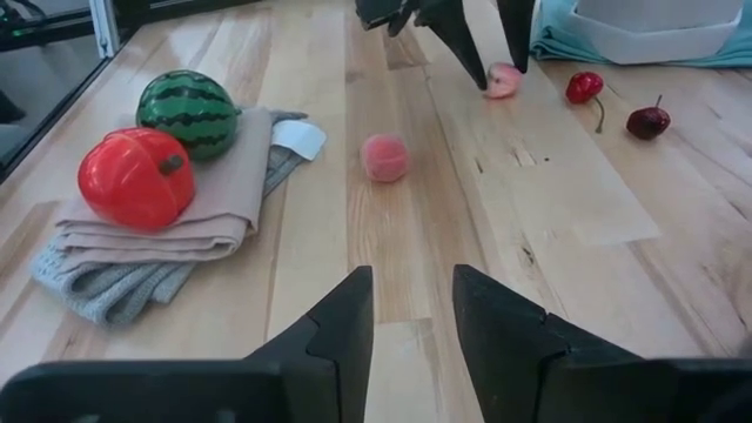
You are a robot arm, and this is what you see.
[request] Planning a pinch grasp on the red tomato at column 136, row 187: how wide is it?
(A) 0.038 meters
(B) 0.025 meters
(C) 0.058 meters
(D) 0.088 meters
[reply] (C) 0.058 meters
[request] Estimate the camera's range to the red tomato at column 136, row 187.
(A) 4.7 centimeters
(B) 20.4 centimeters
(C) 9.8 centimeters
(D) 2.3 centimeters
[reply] (B) 20.4 centimeters
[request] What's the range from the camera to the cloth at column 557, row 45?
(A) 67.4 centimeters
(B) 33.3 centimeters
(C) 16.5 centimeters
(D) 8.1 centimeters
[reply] (B) 33.3 centimeters
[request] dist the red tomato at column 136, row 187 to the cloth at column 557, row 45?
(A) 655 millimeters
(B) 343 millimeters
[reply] (B) 343 millimeters
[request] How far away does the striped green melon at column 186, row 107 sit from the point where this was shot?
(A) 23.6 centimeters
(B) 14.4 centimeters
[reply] (A) 23.6 centimeters
